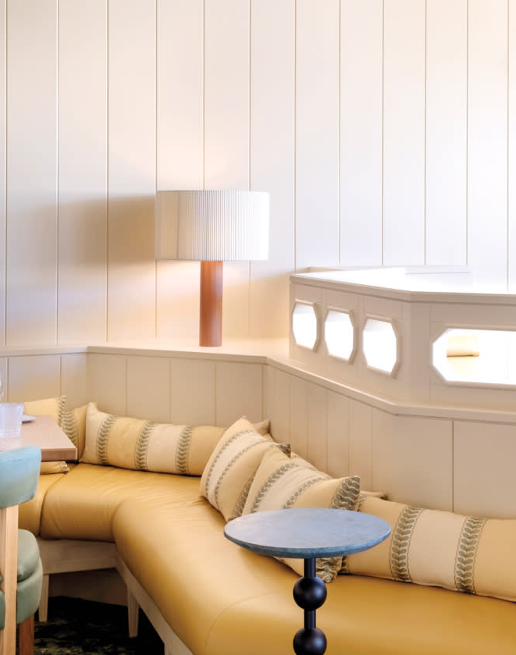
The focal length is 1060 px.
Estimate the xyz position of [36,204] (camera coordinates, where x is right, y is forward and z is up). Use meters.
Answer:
(-1.01, 4.84, 0.56)

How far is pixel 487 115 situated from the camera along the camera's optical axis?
17.4ft

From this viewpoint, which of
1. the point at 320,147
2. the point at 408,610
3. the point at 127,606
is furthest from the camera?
the point at 320,147

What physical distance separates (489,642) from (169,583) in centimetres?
110

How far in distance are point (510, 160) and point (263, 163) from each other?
1.29 m

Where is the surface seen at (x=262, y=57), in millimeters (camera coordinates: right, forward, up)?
(22, 5049, 1304)

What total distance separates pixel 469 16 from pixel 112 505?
2.96 meters

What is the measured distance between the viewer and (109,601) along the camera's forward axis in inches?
177

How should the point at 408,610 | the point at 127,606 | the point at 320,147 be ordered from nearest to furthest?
the point at 408,610
the point at 127,606
the point at 320,147

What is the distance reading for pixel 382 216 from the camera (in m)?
5.23

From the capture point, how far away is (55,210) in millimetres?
4863

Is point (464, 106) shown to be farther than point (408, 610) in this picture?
Yes

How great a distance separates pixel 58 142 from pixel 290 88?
1.14 metres

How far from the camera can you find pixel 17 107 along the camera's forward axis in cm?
478

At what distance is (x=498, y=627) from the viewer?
274 cm

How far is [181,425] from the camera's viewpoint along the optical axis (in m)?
4.72

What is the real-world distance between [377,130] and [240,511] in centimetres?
225

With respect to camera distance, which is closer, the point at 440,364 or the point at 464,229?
the point at 440,364

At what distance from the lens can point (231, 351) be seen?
468 cm

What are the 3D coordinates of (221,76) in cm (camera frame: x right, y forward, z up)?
(-18, 501, 120)

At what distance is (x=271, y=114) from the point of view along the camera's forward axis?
5081 mm

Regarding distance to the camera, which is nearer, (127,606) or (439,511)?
(439,511)

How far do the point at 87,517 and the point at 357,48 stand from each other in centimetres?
257
